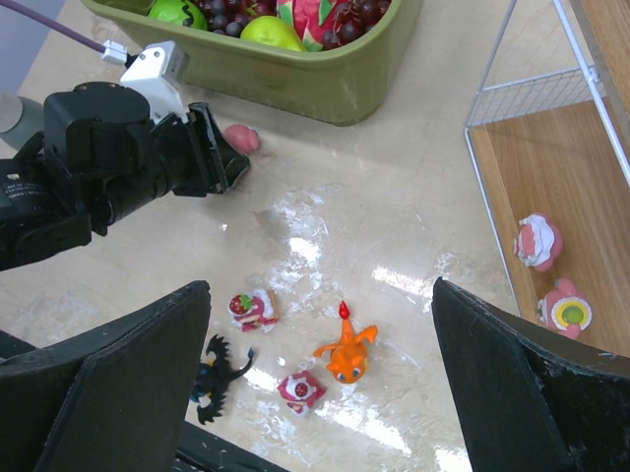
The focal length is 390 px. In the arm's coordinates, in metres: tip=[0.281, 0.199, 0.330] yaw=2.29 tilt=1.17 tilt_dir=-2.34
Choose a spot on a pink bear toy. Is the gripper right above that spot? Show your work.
Pink bear toy: at (565, 314)
Spot straight below the gripper: (372, 330)
Offset right in the picture ≈ 0.180 m
Offset up in the picture ≈ 0.010 m
Picture right, in the arm's axes = (cos(yaw), sin(yaw)) = (cos(2.29), sin(2.29)) = (-0.659, 0.752)
Picture up, in the arm's axes = (-sin(yaw), cos(yaw)) = (-0.752, -0.659)
Move = offset right × picture right + offset up × picture up = 0.180 × (-0.659, 0.752) + 0.010 × (-0.752, -0.659) = (-0.126, 0.129) m
Target = tip + move = (0.281, 0.199) + (-0.126, 0.129) = (0.155, 0.328) m
Distance to move = √((-0.126)² + 0.129²) = 0.180 m
Lined up (within 0.02 m)? 0.180 ≥ 0.02, so no
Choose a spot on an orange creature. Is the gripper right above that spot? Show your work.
Orange creature: at (348, 353)
Spot straight below the gripper: (372, 330)
Offset right in the picture ≈ -0.023 m
Offset up in the picture ≈ -0.024 m
Picture right, in the arm's axes = (cos(yaw), sin(yaw)) = (cos(2.29), sin(2.29)) = (-0.659, 0.752)
Picture up, in the arm's axes = (-sin(yaw), cos(yaw)) = (-0.752, -0.659)
Move = offset right × picture right + offset up × picture up = -0.023 × (-0.659, 0.752) + (-0.024) × (-0.752, -0.659) = (0.033, -0.001) m
Target = tip + move = (0.281, 0.199) + (0.033, -0.001) = (0.314, 0.198) m
Distance to move = √(0.033² + (-0.001)²) = 0.033 m
Lined up (within 0.02 m)? 0.033 ≥ 0.02, so no
